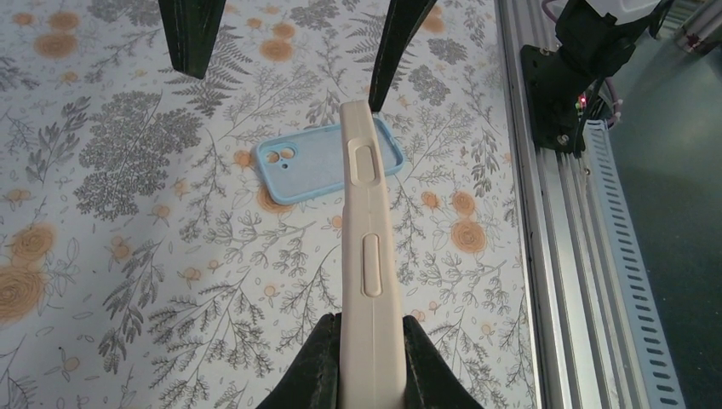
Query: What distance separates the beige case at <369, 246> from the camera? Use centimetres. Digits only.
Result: 8.6
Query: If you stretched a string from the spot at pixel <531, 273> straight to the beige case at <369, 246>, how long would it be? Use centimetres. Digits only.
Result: 35.4
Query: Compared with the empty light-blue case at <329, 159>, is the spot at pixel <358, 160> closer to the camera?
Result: yes
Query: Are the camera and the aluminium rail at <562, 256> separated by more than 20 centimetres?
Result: yes
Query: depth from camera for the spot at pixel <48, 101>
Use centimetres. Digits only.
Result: 36.7
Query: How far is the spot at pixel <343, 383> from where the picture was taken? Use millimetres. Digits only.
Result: 70
